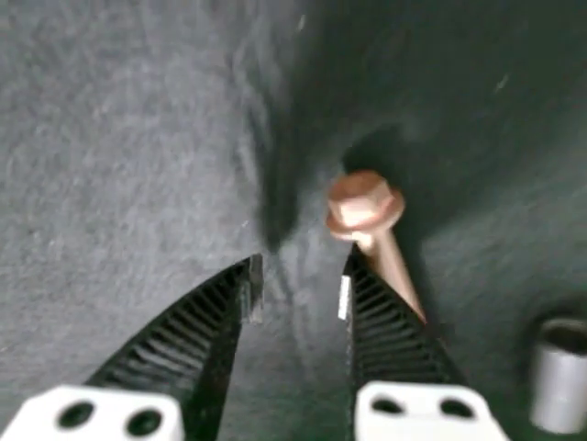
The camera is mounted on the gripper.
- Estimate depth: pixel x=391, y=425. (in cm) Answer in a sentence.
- From where the picture was taken, pixel x=391, y=425 is about 7.1cm away.
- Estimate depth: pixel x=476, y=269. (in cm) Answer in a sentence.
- From where the picture was taken, pixel x=476, y=269 is about 13.1cm away.
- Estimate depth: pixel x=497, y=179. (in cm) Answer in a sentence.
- From where the picture was taken, pixel x=497, y=179 is about 11.6cm away.
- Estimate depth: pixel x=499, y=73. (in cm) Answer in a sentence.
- From where the picture was taken, pixel x=499, y=73 is about 10.3cm away.
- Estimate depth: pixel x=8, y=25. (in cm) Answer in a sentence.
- From where the picture was taken, pixel x=8, y=25 is about 10.8cm away.
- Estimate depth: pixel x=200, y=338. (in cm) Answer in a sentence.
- From where the picture was taken, pixel x=200, y=338 is about 9.4cm away.
